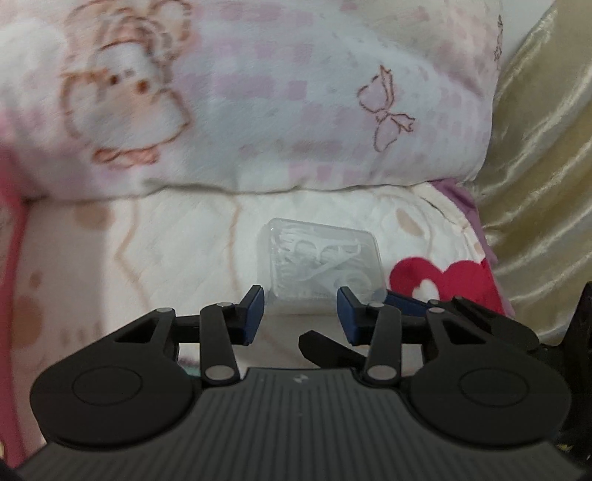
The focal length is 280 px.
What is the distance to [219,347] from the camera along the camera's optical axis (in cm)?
7.2

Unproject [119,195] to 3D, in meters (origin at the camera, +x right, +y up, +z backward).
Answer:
(-0.131, 0.024, -0.170)

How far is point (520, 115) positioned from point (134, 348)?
775 mm

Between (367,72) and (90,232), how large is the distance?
244 millimetres

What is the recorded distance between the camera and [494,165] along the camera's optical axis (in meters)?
0.566

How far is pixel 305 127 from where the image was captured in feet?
0.666

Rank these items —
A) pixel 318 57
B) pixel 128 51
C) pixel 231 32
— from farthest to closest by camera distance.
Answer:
pixel 318 57
pixel 231 32
pixel 128 51

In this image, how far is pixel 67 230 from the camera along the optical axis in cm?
14.5

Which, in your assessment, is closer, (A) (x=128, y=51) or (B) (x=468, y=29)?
(A) (x=128, y=51)

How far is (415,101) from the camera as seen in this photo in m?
0.224

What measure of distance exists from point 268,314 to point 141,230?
10.5 centimetres

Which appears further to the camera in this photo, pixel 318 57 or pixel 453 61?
pixel 453 61

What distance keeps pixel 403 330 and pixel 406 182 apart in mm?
242

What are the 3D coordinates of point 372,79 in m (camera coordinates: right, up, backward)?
(0.061, 0.123, -0.200)

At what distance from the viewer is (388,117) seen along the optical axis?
0.222m

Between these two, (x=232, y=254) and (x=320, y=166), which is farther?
(x=320, y=166)

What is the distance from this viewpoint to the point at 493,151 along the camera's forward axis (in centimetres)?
55.8

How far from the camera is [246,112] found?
181mm

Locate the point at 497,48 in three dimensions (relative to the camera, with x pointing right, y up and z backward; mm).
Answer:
(264, 239, -234)

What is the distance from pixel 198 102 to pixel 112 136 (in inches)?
2.49

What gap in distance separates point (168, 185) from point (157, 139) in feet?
0.143

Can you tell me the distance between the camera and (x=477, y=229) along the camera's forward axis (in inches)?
12.75

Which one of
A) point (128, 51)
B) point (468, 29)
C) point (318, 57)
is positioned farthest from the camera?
point (468, 29)
